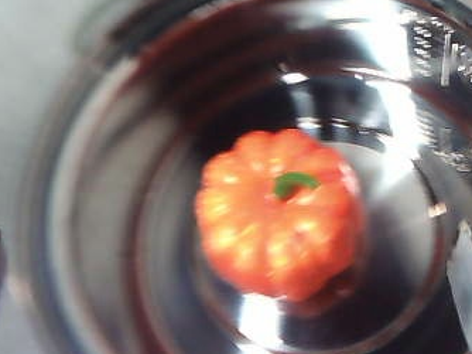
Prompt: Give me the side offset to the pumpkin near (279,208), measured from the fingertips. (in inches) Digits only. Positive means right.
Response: 0.9

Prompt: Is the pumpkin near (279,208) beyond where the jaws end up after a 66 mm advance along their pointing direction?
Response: Yes.

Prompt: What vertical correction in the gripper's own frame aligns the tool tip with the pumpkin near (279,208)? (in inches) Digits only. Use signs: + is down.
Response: 2.6

